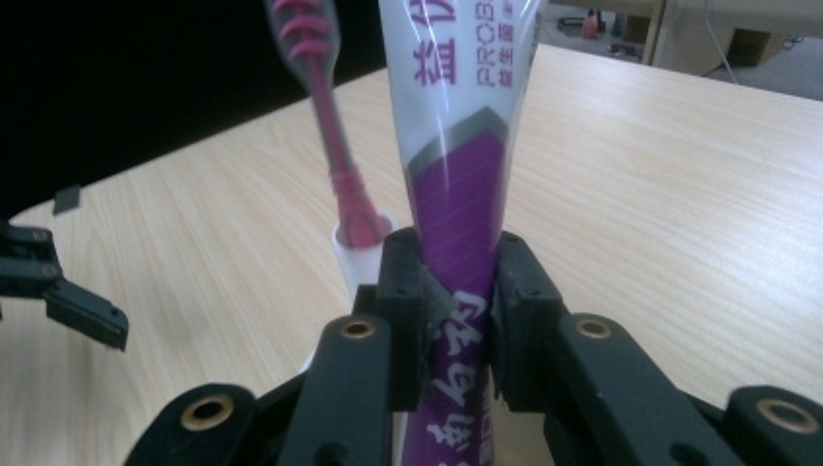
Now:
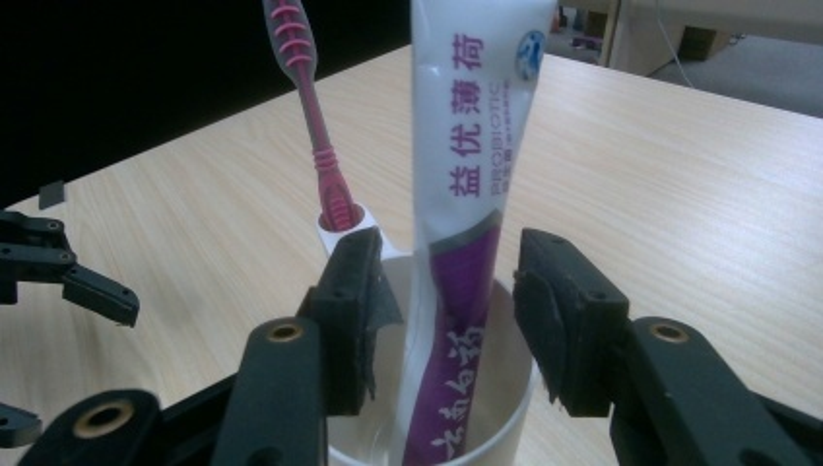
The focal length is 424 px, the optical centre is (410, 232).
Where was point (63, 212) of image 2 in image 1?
[75, 220]
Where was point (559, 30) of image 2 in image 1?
[597, 35]
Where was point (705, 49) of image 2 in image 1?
[757, 54]
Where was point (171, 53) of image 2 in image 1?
[195, 55]
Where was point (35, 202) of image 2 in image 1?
[50, 208]
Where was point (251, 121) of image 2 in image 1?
[273, 125]
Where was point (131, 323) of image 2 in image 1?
[121, 347]
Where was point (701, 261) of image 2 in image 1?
[797, 297]
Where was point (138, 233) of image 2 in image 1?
[147, 244]
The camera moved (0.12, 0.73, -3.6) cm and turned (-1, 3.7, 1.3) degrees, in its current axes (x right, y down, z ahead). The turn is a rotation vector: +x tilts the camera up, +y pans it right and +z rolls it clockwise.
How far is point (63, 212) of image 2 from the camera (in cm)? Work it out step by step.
Same point in image 1: (75, 220)
Lens distortion: small
With the camera's turn undone = (75, 220) rotated by (1, -3.7, -1.3) degrees = (28, 220)
Parallax in x = 28 - 63 = -35 px
Pixels from centre = 28 - 410 = -382 px
Depth = (focal length · move right - pixels from centre · move ahead) / parallax = (424 · 0.12 - (-382) · (-3.6)) / (-35) = (50.88 - 1375.2) / (-35) = -1324.32 / (-35) = 37.8 cm
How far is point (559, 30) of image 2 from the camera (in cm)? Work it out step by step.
Same point in image 1: (597, 35)
Lens distortion: small
With the camera's turn undone = (597, 35) rotated by (1, -3.7, -1.3) degrees = (562, 27)
Parallax in x = 562 - 559 = 3 px, too small to triangulate
Depth ≈ 231.9 cm
